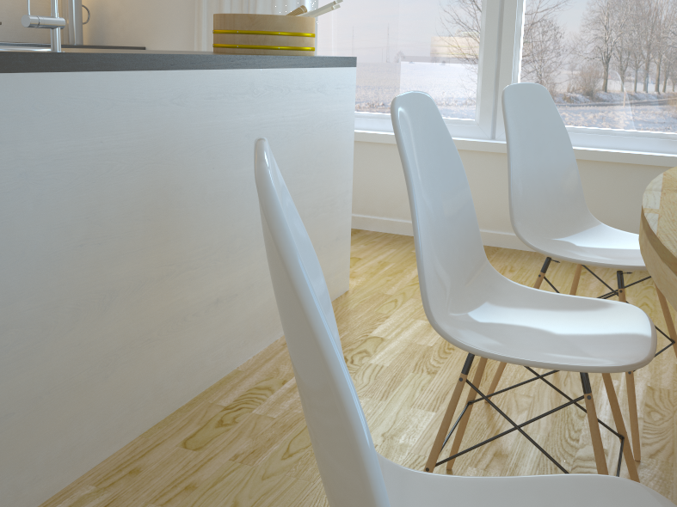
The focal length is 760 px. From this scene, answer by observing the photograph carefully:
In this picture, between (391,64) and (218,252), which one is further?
(391,64)

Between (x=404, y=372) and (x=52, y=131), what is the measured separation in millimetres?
1300

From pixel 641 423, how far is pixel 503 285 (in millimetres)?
746

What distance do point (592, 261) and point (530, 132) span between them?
1.53ft

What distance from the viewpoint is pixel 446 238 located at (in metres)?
1.56

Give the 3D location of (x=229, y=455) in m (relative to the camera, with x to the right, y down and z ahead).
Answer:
(-0.26, 0.49, 1.90)

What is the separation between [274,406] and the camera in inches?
84.5

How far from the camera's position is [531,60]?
12.2 ft

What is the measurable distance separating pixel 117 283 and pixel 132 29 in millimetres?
3154

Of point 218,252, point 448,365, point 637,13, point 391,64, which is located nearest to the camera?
point 218,252

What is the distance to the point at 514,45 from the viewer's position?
3.72m

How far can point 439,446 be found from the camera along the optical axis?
57.1 inches

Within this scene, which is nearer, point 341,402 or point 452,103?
point 341,402

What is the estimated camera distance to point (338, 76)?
2.79 metres

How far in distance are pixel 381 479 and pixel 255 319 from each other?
1.99 metres

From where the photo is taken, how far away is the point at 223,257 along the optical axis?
2.23m

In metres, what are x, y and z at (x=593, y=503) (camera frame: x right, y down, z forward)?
(0.30, 0.29, 0.90)

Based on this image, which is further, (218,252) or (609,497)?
(218,252)

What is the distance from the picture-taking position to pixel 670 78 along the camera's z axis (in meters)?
3.49

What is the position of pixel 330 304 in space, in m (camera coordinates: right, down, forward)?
(-0.01, 0.05, 0.83)

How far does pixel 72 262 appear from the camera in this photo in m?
1.66

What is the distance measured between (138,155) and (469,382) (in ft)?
3.07

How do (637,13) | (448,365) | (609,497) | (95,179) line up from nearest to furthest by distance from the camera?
(609,497) < (95,179) < (448,365) < (637,13)
